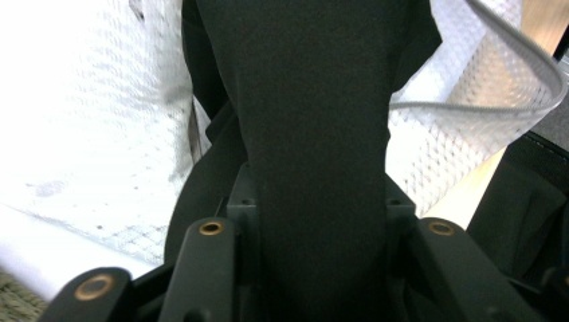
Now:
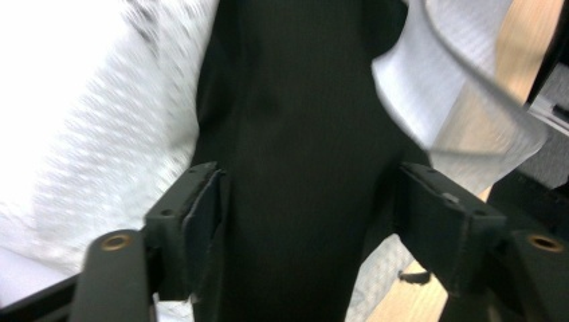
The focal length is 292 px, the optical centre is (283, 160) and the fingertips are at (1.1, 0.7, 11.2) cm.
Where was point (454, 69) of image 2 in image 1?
[475, 18]
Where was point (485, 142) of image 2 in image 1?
[501, 101]
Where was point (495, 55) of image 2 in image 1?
[523, 3]
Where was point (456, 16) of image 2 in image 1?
out of view
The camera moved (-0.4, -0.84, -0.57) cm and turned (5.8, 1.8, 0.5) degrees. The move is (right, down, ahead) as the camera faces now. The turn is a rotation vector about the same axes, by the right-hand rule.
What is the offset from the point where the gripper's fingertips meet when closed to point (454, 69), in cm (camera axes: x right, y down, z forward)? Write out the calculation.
Same point in image 1: (475, 18)
Lens distortion: small
Without the rotation = (475, 18) rotated by (-5.8, -1.8, -0.5) degrees = (453, 54)
Shift in y = 54 - 69 = -15 px
Pixels from centre = 54 - 160 = -106 px
Depth = (focal length × move down - pixels from centre × move ahead) / shift = (292 × (-0.84) - (-106) × (-0.57)) / (-15) = (-245.28 - 60.42) / (-15) = -305.7 / (-15) = 20.4 cm
Right of the camera = (x - centre x) × depth / focal length = (454 - 283) × 20.4 / 292 = 11.9 cm
Down from the camera = (y - centre y) × depth / focal length = (69 - 160) × 20.4 / 292 = -6.4 cm
Offset = (right, down, depth) - fingertips = (11.9, -6.4, 20.4) - (1.1, 0.7, 11.2) = (10.8, -7.1, 9.2) cm
Would the fingertips close on that exact spot? no
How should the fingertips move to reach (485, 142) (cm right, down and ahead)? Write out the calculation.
Same point in image 1: (501, 101)
Lens distortion: small, but the parallax is too slight for a reliable depth
Depth ≈ 21.7 cm
Right of the camera ≈ 15.2 cm
Down from the camera ≈ -1.3 cm
Offset = (right, down, depth) - fingertips = (15.2, -1.3, 21.7) - (1.1, 0.7, 11.2) = (14.1, -2.0, 10.5) cm
Would the fingertips close on that exact spot? no
